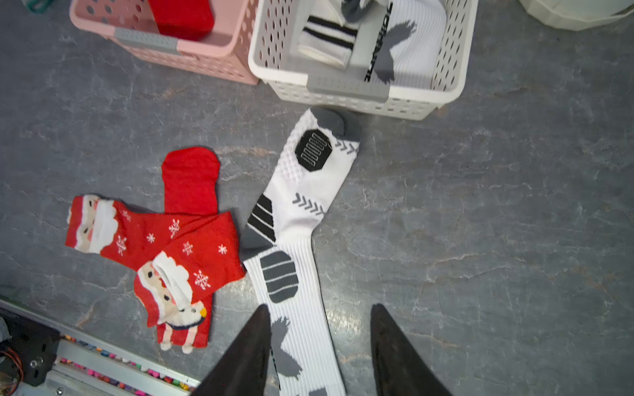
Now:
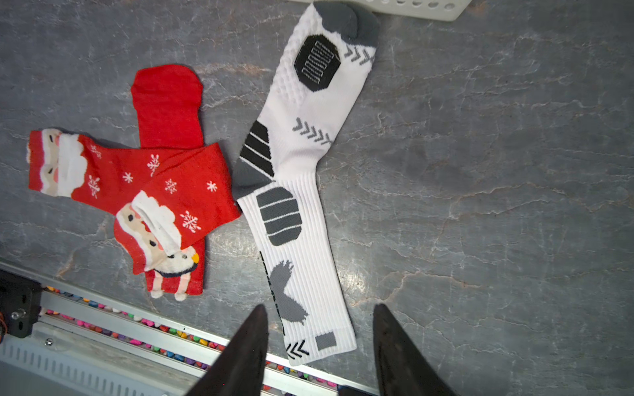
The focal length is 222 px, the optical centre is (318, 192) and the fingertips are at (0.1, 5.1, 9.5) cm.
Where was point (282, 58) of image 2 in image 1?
[285, 146]
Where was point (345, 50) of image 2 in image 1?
[335, 142]
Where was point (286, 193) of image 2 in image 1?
[286, 257]
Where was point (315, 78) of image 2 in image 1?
[311, 161]
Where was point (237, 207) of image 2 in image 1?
[243, 267]
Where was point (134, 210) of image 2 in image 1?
[154, 268]
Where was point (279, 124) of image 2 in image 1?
[282, 197]
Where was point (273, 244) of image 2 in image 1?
[272, 302]
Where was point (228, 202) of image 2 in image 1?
[235, 263]
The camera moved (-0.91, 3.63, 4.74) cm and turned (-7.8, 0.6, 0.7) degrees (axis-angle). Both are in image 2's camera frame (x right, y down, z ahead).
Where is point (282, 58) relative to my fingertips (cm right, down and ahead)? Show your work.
Same point in image 1: (285, 146)
Lens distortion: small, but non-square pixels can throw off triangulation
Estimated depth ≈ 23.3 cm
Right of the camera ≈ -3.7 cm
Down from the camera ≈ -13.1 cm
Offset = (right, down, depth) - fingertips = (-3.7, -13.1, 23.3) - (0.1, 5.1, 9.5) = (-3.8, -18.2, 13.8) cm
Between the fingers? no
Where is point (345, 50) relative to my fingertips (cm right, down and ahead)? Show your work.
Same point in image 1: (335, 142)
Lens distortion: small, but non-square pixels can throw off triangulation
Estimated depth ≈ 22.5 cm
Right of the camera ≈ 2.7 cm
Down from the camera ≈ -13.4 cm
Offset = (right, down, depth) - fingertips = (2.7, -13.4, 22.5) - (0.1, 5.1, 9.5) = (2.6, -18.5, 13.0) cm
Between the fingers? no
